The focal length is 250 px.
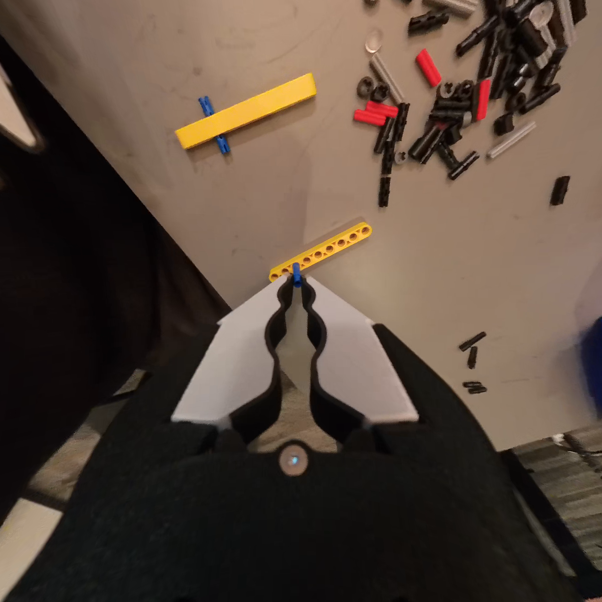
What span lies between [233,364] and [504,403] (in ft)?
1.024

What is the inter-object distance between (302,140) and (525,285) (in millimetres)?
191

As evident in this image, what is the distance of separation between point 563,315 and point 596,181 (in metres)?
0.106

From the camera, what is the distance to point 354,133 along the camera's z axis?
134mm

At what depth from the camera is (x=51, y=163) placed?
0.163m

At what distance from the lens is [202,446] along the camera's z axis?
58mm

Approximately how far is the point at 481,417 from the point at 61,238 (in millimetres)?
416

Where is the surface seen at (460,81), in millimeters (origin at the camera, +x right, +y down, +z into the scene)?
(79, -109, 125)

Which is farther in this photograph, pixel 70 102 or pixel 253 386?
pixel 70 102

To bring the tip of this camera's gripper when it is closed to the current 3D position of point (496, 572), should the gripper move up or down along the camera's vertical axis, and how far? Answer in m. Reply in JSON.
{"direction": "down", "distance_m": 0.056}

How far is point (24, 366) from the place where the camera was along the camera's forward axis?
0.166 meters

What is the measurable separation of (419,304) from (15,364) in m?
0.276

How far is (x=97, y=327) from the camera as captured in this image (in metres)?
0.214

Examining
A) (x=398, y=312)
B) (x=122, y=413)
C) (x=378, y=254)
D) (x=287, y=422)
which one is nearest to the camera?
(x=122, y=413)

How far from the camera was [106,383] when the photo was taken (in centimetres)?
25.2

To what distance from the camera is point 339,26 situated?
11.3cm

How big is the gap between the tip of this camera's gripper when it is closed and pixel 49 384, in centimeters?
20.0

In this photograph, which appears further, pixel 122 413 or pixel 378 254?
pixel 378 254

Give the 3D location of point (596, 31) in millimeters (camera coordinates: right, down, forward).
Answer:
(138, -126, 118)

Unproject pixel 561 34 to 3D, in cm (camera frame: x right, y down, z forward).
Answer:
(11.8, -12.1, 11.4)

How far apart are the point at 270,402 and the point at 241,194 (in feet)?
0.397

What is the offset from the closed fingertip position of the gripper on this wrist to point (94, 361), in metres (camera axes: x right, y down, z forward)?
(-0.179, 0.067, 0.066)

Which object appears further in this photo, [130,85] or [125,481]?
[130,85]

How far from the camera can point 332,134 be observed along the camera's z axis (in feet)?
0.439

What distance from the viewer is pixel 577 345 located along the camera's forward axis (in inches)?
8.86

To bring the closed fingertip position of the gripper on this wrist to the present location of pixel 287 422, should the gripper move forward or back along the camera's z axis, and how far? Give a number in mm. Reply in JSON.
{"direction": "forward", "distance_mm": 1280}

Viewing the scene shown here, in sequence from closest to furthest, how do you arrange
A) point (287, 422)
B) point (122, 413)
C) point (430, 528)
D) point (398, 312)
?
point (430, 528) < point (122, 413) < point (398, 312) < point (287, 422)
